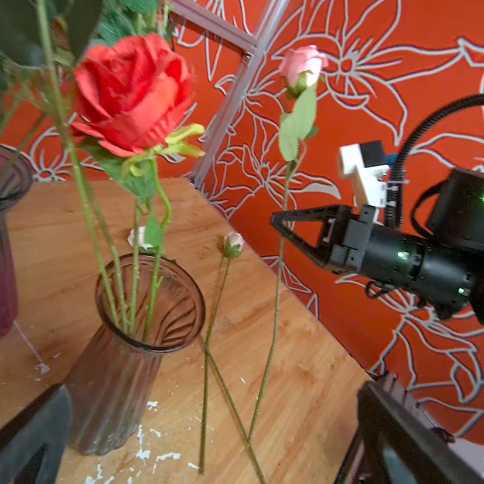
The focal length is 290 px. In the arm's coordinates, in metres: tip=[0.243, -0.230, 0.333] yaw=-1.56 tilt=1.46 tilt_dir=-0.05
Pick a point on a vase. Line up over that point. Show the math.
Vase: pixel (110, 378)
Going straight down, the gripper lands: below the image
Gap right in the image ~ -0.013 m
Gap up in the image ~ 0.104 m
Image right, in the arm's axes = (cos(yaw), sin(yaw)) = (cos(-1.56), sin(-1.56)) = (0.011, -1.000)
Image up, in the arm's axes = (-sin(yaw), cos(yaw)) = (1.000, 0.011)
Move = gap right * image right + gap up * image up = -0.013 * (0.011, -1.000) + 0.104 * (1.000, 0.011) = (0.104, 0.014) m
New position = tip + move = (0.243, -0.230) + (0.104, 0.014) = (0.347, -0.216) m
Length of the move = sqrt(0.104**2 + 0.014**2) = 0.105 m
Lined up before moving (within 0.02 m)? 0.105 >= 0.02, so no
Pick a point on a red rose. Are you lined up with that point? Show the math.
Red rose: pixel (134, 79)
Going straight down, the gripper lands: below the image
Gap right in the image ~ -0.064 m
Gap up in the image ~ 0.112 m
Image right, in the arm's axes = (cos(yaw), sin(yaw)) = (cos(-1.56), sin(-1.56)) = (0.011, -1.000)
Image up, in the arm's axes = (-sin(yaw), cos(yaw)) = (1.000, 0.011)
Move = gap right * image right + gap up * image up = -0.064 * (0.011, -1.000) + 0.112 * (1.000, 0.011) = (0.111, 0.065) m
New position = tip + move = (0.243, -0.230) + (0.111, 0.065) = (0.354, -0.165) m
Length of the move = sqrt(0.111**2 + 0.065**2) = 0.129 m
Lined up (within 0.02 m)? 0.129 >= 0.02, so no
